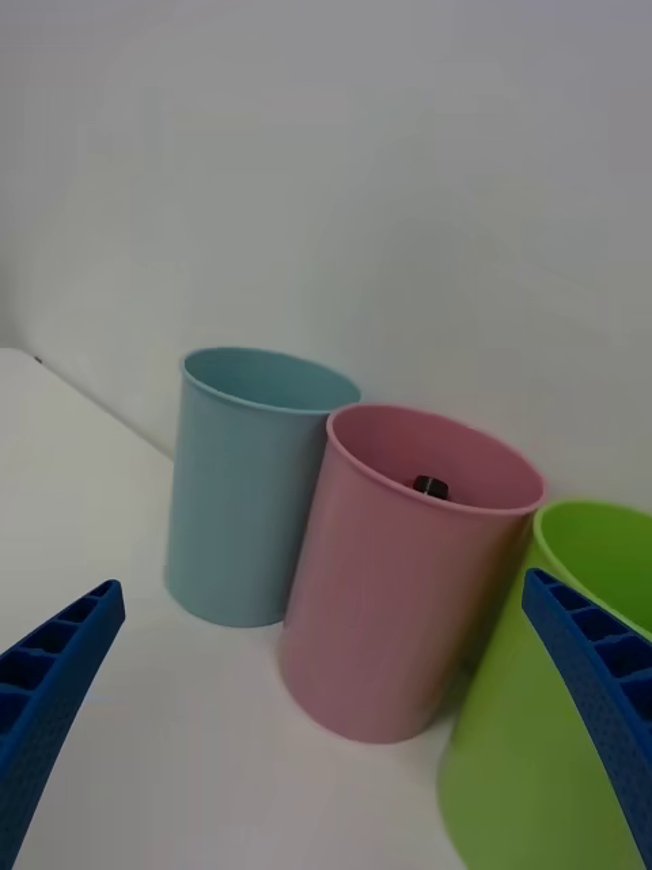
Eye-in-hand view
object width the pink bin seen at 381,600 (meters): 0.14
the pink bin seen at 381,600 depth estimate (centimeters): 37
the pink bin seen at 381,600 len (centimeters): 27
